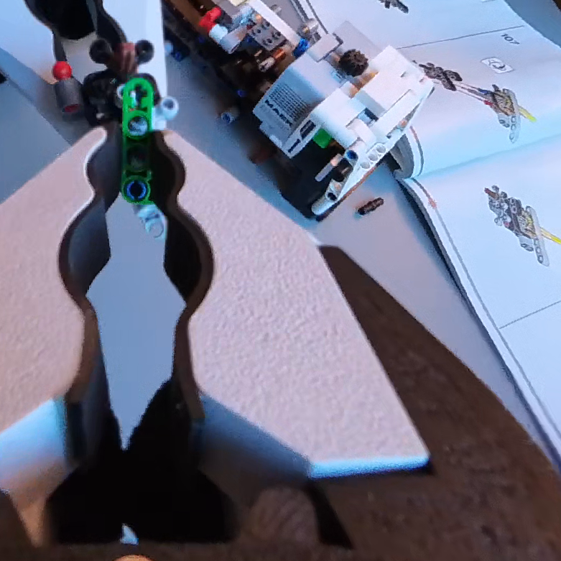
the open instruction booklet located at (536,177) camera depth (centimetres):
40.7
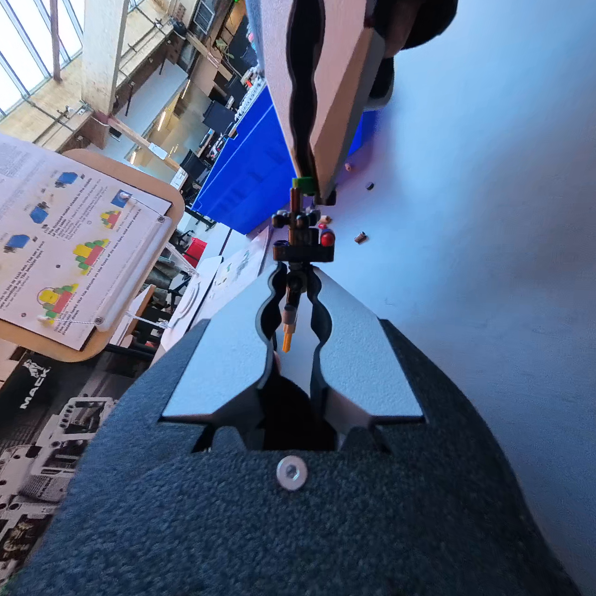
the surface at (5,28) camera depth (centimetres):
433.0
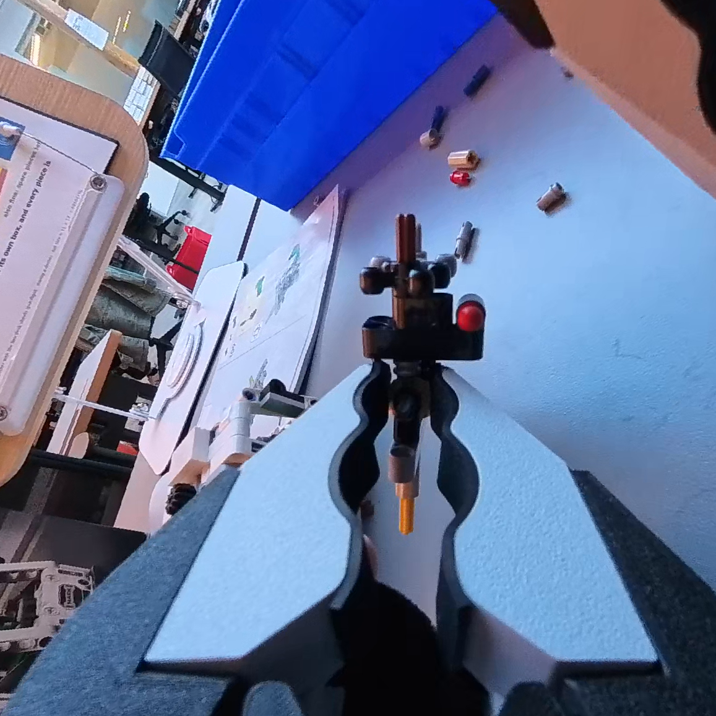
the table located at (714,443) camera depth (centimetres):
10.9
